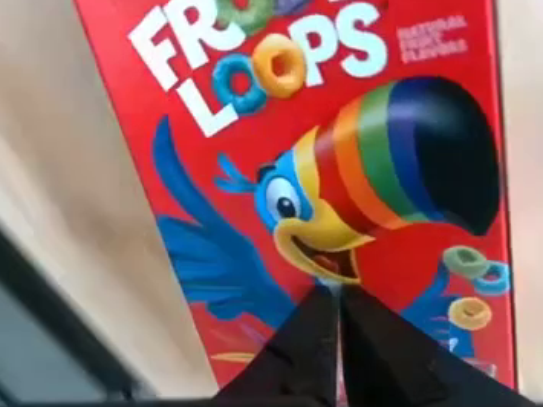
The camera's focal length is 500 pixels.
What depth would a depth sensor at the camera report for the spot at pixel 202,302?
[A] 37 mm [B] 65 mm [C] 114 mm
C
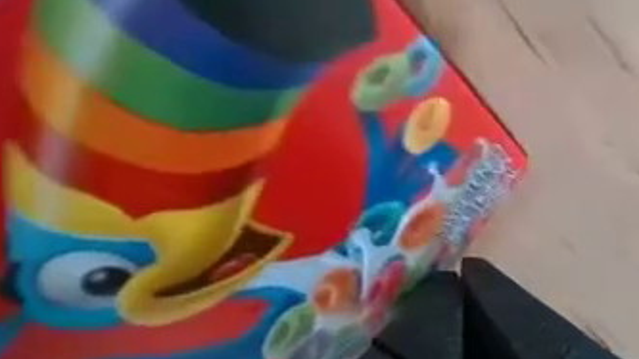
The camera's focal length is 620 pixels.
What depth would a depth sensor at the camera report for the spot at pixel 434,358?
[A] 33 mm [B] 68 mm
B
